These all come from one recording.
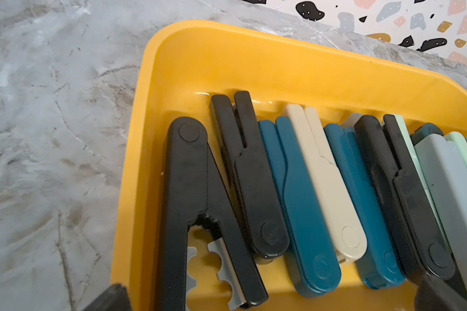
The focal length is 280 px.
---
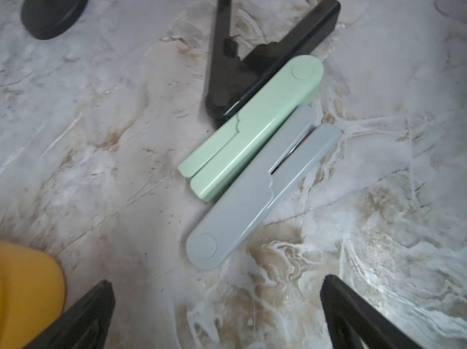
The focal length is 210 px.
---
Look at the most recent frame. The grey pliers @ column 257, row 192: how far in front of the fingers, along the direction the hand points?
0.072 m
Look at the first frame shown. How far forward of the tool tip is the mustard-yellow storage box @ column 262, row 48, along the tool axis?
0.188 m
